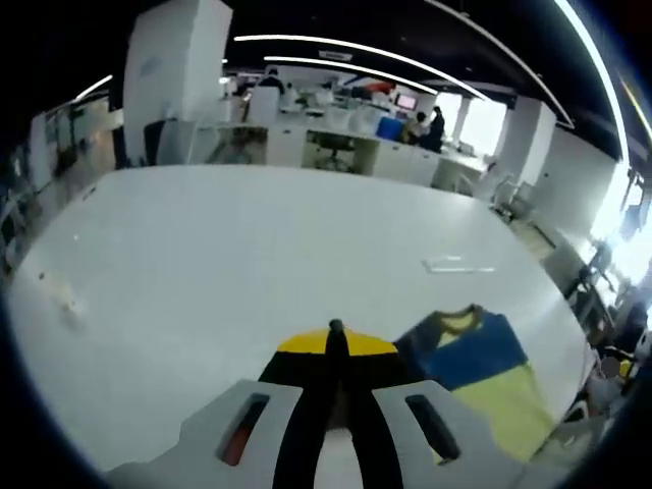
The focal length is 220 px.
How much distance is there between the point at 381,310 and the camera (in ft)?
1.32

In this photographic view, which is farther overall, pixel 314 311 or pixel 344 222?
pixel 344 222

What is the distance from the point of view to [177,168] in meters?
0.80

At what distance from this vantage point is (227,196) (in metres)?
0.65

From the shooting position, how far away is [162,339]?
252 mm

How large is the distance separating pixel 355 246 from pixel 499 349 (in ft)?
1.48

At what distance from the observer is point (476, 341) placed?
13.73 inches

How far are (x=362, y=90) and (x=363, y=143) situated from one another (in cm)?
350.4

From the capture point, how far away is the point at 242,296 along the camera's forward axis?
14.64 inches

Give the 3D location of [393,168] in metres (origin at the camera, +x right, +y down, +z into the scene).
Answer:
(0.670, -0.799, 2.304)

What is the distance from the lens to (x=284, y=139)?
2.01 meters

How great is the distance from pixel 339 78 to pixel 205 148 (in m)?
7.26

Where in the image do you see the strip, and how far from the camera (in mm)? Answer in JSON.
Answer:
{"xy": [458, 267], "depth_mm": 552}

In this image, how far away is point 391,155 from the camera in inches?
86.85

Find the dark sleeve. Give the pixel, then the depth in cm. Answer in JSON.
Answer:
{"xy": [414, 346], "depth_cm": 33.7}

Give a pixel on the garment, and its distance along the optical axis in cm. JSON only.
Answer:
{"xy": [479, 373], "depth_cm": 28.7}

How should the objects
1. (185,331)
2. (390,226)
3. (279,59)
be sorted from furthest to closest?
(279,59), (390,226), (185,331)

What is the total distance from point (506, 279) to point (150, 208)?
1.22 m

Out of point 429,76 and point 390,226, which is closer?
point 390,226

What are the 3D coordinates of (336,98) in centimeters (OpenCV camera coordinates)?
(7.8, -544.7, 710.9)
